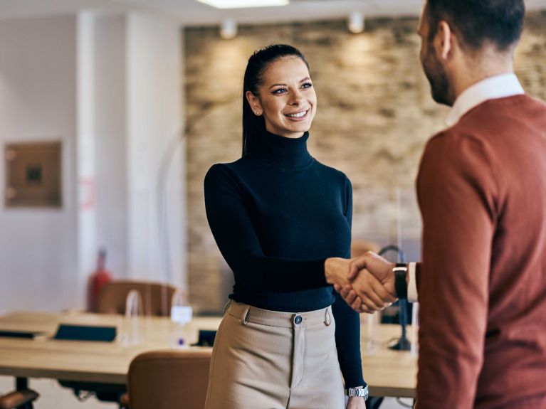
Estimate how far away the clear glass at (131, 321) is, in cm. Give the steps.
Opposite edges: (134, 289), (129, 345)
Physical span ≈ 24.6 cm
Span in pixels = √((134 − 129)² + (345 − 289)²) = 56 px
Focal length ≈ 770 px
Depth = focal length × physical span / span in pixels = 770 × 24.6 / 56 = 338.2 cm
